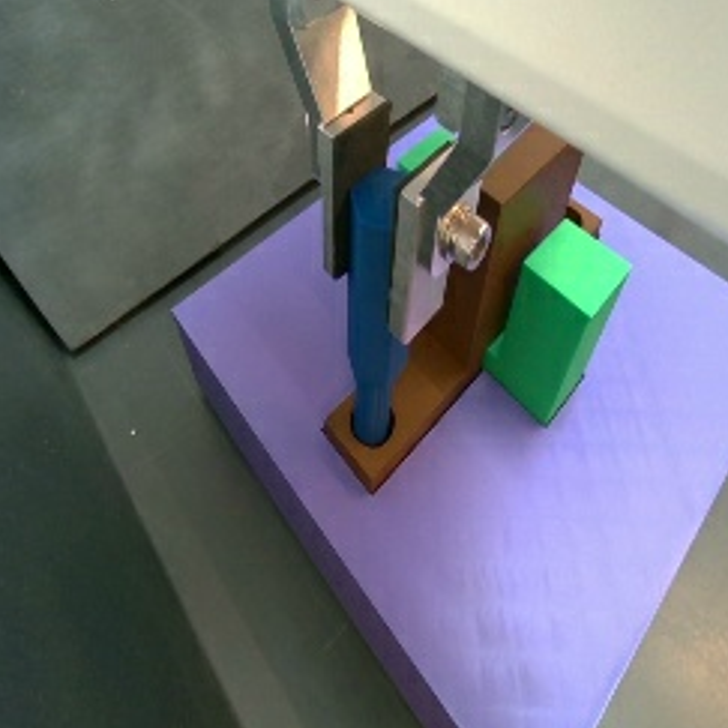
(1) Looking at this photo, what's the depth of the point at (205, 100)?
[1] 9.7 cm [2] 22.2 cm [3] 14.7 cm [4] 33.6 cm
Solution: 4
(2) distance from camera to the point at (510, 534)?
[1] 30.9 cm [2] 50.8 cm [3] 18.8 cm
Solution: 3
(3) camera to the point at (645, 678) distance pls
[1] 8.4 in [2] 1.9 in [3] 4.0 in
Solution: 1
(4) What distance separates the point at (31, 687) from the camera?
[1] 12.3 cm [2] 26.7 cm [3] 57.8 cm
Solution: 1
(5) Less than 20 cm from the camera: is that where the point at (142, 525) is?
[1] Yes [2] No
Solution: 2
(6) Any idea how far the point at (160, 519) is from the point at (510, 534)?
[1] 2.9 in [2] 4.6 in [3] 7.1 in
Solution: 3
